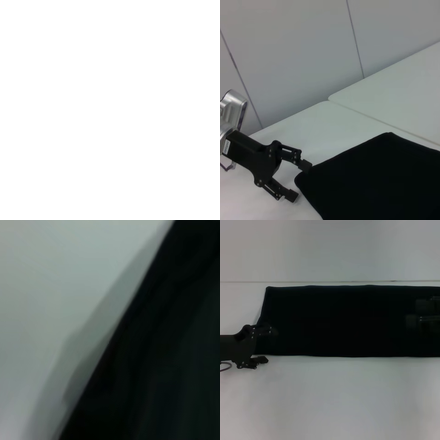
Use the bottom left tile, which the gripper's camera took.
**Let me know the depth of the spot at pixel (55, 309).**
176 mm.

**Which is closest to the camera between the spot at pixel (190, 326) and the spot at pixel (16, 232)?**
The spot at pixel (16, 232) is nearer the lens.

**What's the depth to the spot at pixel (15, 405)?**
The camera is 159 mm from the spot at pixel (15, 405).

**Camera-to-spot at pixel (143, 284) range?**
The camera is 237 mm from the spot at pixel (143, 284).

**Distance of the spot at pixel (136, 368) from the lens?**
Somewhere near 207 mm.

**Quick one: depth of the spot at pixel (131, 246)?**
Approximately 226 mm.

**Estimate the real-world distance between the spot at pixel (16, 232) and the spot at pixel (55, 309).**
Around 35 mm, point to point.

